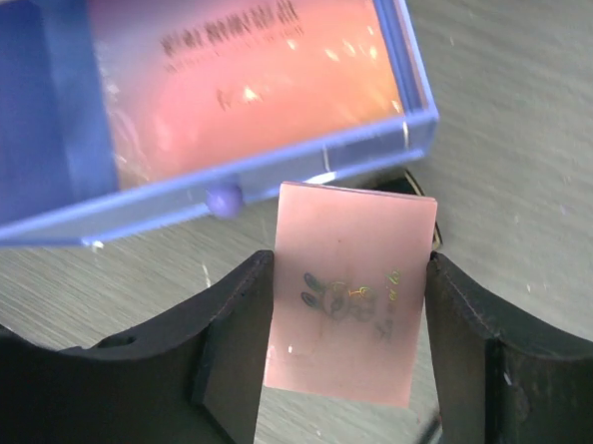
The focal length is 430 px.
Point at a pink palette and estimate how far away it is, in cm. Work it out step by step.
Location: (351, 244)
Edge pixels: (334, 396), (359, 191)
Apparent size = √((359 − 334)² + (396 − 191)²) = 207 px
Physical size ≈ 7.2 cm
Depth = focal length × physical size / apparent size = 430 × 7.2 / 207 = 15.0 cm
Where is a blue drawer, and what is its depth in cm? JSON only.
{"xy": [43, 197], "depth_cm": 24.5}
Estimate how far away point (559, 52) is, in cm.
32.9
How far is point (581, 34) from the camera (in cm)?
32.9
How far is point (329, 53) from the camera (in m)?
0.25
